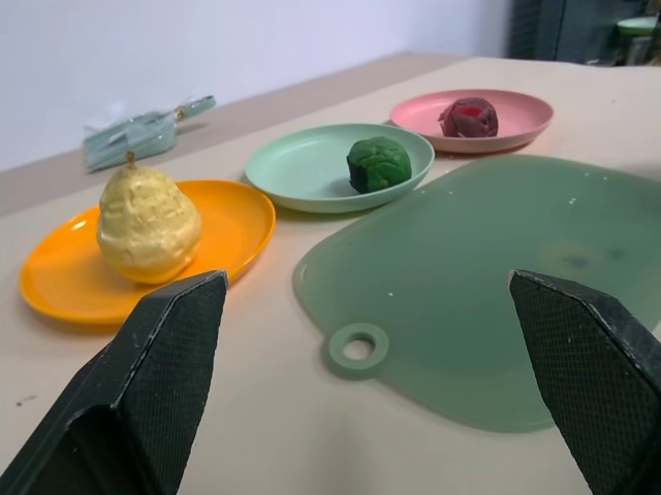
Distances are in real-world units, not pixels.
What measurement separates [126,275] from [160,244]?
36 mm

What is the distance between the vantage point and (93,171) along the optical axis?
530 mm

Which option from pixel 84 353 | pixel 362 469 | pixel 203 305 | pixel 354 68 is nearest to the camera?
pixel 203 305

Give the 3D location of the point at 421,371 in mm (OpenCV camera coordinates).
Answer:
(47, 65, 213)

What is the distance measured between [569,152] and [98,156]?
0.578 meters

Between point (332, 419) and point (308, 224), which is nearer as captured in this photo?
point (332, 419)

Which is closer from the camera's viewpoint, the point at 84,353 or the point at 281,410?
the point at 281,410

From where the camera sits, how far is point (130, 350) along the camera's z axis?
6.4 cm

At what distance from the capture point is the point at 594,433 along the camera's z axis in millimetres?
70

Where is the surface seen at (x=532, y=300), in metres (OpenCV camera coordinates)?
(0.045, 0.012, 0.091)

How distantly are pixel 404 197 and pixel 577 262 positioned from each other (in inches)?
5.95

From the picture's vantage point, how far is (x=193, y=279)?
0.087 metres

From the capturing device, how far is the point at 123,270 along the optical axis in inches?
10.80

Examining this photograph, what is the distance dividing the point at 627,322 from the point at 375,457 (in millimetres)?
141

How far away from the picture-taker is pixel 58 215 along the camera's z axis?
425 mm

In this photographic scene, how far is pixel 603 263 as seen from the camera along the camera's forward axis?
269mm

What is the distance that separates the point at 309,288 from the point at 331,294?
1.7 cm

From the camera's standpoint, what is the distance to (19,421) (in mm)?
214

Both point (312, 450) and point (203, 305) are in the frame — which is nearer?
point (203, 305)

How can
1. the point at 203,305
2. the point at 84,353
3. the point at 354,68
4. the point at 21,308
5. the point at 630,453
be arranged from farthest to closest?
the point at 354,68 → the point at 21,308 → the point at 84,353 → the point at 203,305 → the point at 630,453

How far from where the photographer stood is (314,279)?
285 millimetres

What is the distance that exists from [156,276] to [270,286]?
0.258ft

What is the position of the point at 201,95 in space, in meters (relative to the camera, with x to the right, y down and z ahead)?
(-0.225, -0.266, 0.709)
